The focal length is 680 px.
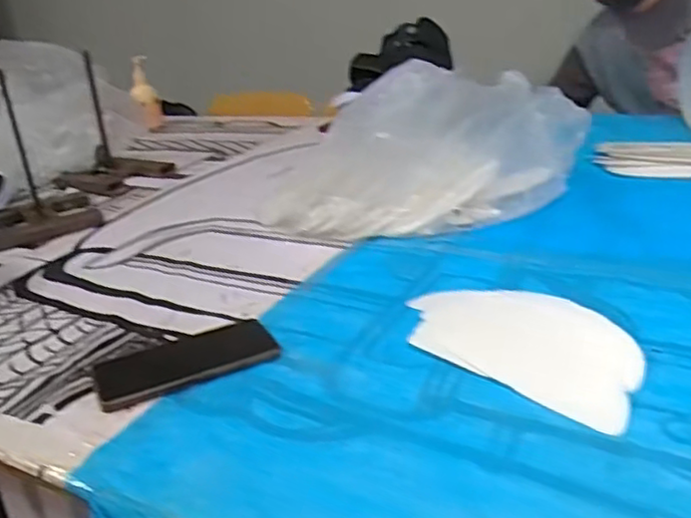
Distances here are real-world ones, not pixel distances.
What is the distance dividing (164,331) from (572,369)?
389mm

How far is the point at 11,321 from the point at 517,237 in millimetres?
595

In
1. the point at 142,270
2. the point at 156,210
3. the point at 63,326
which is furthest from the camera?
the point at 156,210

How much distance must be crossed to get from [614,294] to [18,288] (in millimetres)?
691

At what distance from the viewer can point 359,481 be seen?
45.9 cm

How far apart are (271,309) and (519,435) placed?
0.304 metres

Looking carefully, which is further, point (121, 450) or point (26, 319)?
point (26, 319)

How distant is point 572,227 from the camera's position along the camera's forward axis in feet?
2.666

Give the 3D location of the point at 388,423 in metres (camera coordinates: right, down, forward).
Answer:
(0.032, 0.126, 0.524)

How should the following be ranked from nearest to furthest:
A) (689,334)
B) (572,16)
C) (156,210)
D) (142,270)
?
1. (689,334)
2. (142,270)
3. (156,210)
4. (572,16)

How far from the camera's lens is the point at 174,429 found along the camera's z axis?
53.2 centimetres

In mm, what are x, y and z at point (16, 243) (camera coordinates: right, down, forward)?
(-513, -24, 1034)

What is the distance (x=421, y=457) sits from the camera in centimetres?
48.4

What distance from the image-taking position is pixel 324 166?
2.850 ft

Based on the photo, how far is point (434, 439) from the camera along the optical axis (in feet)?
1.643

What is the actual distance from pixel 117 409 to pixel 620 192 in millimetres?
682

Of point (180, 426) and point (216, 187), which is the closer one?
point (180, 426)

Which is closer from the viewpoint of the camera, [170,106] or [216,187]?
[216,187]

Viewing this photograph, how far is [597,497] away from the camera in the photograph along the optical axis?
1.429ft

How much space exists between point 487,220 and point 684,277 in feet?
0.767

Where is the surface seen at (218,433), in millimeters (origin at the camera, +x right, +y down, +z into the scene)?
(-97, 134, 517)

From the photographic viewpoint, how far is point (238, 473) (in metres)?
0.477

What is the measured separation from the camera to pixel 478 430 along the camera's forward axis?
507 mm
